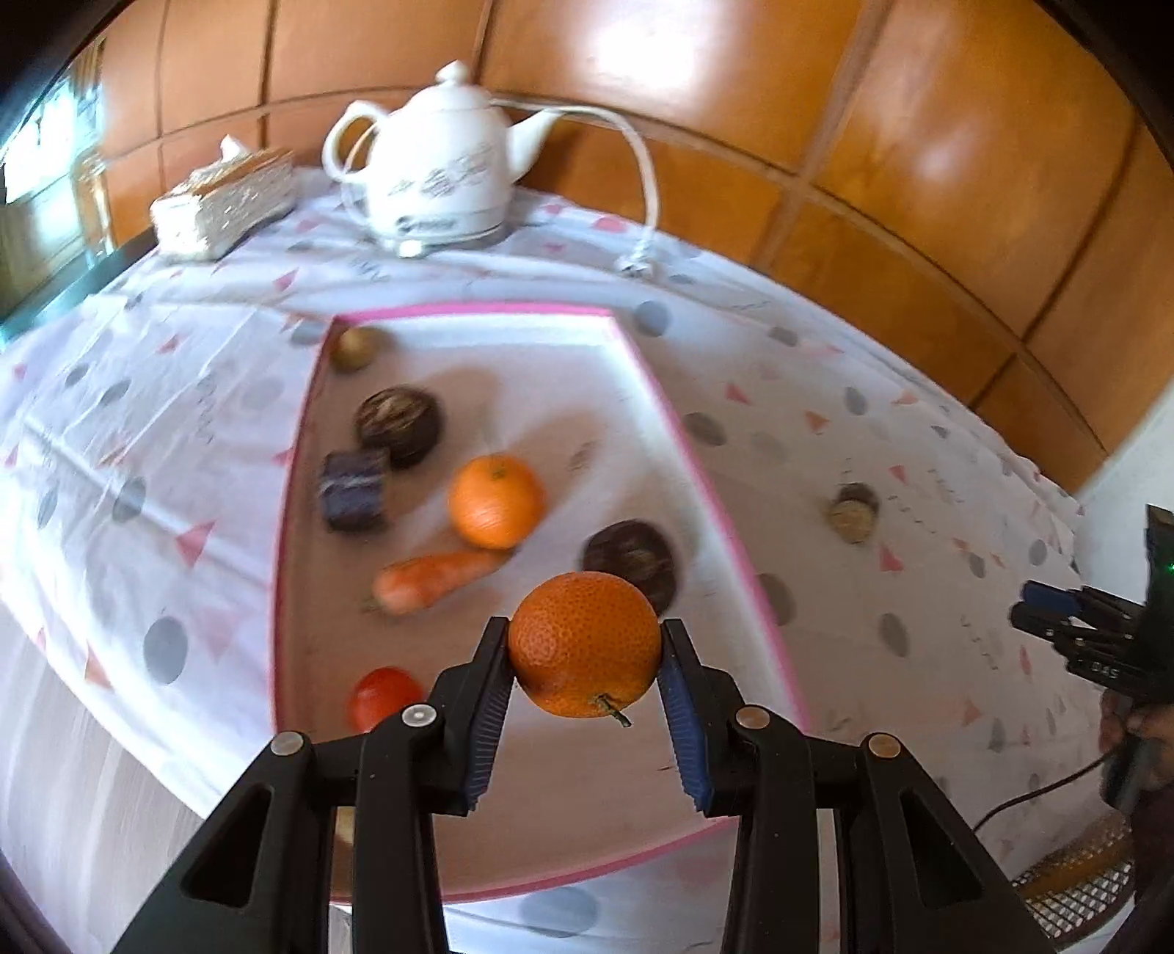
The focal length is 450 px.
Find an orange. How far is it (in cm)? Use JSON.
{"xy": [585, 634], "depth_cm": 9.7}
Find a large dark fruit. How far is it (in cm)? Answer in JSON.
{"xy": [633, 551], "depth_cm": 18.6}
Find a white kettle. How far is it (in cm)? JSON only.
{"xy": [446, 160], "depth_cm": 29.2}
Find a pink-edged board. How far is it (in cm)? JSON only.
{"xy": [552, 385], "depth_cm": 27.2}
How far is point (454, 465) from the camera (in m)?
0.220
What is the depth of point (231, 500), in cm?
18.0
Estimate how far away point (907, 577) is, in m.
0.266
